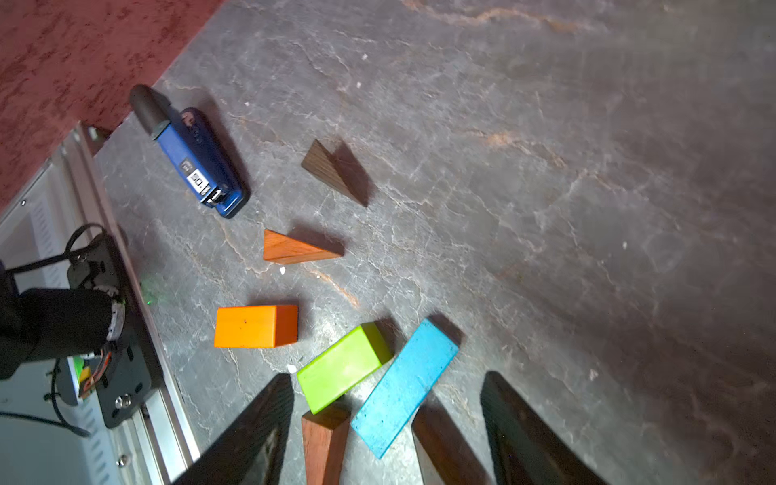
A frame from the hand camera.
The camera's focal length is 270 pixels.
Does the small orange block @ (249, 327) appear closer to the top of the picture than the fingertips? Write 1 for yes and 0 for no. 1
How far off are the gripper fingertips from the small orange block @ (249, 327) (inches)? 6
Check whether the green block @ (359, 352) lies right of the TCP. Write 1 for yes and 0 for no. 0
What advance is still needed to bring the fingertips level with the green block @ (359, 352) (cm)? 7
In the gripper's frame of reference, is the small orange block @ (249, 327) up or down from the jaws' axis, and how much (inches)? 3 down
